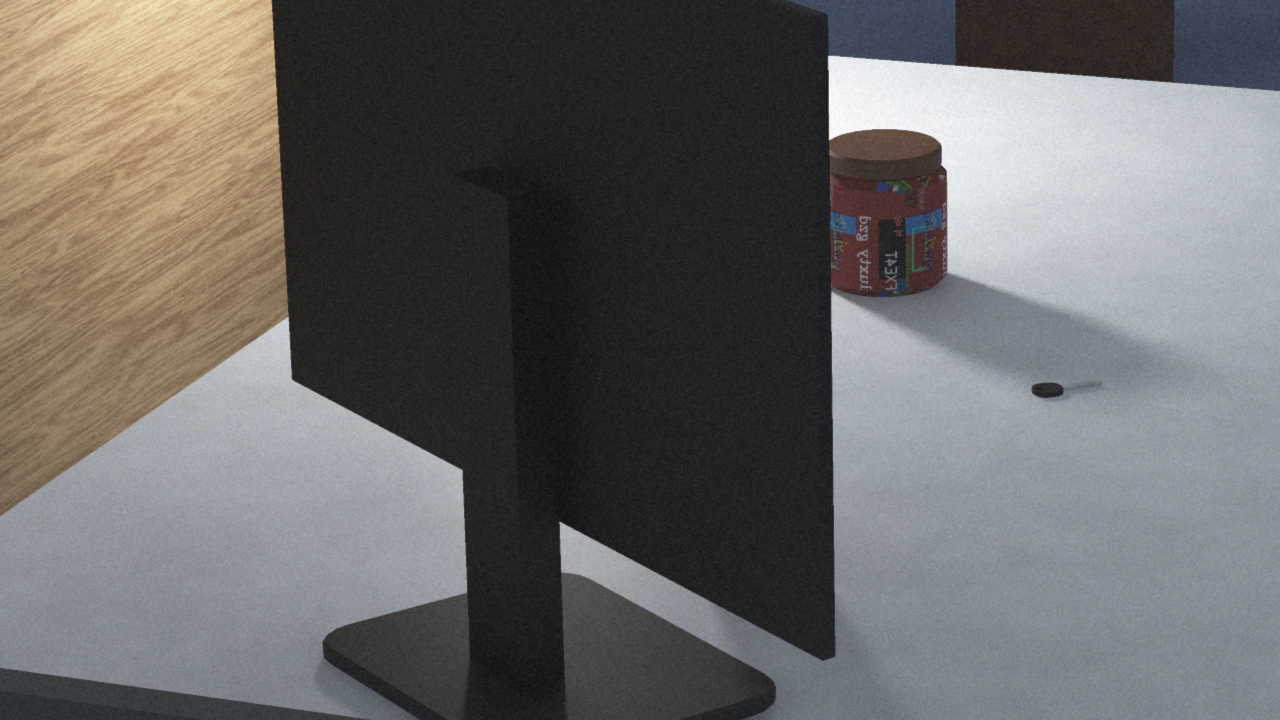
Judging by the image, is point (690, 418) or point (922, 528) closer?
point (690, 418)

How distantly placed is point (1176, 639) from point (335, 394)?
0.490m

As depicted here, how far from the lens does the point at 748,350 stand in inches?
84.48

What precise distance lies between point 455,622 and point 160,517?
0.881ft

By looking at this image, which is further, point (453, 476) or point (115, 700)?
point (453, 476)

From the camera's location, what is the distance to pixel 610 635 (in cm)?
241.2

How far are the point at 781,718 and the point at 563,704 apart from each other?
0.374 ft

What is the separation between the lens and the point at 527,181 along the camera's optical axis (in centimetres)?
228.4

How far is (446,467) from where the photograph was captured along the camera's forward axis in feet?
8.841

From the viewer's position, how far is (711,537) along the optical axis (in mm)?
2208

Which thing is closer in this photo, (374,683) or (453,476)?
(374,683)

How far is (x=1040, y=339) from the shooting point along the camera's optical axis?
9.491 feet

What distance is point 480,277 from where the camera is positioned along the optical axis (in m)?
2.295

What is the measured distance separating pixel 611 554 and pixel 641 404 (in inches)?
12.86

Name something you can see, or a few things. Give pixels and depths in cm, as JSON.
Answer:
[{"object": "monitor", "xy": [575, 327], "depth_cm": 227.7}, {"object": "key", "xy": [1059, 389], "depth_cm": 279.0}]

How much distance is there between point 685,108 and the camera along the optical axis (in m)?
2.149

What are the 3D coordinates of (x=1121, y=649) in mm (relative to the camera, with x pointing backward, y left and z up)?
(-2402, -259, -156)

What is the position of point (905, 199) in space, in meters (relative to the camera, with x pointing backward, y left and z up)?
(-2.957, -0.176, 0.106)
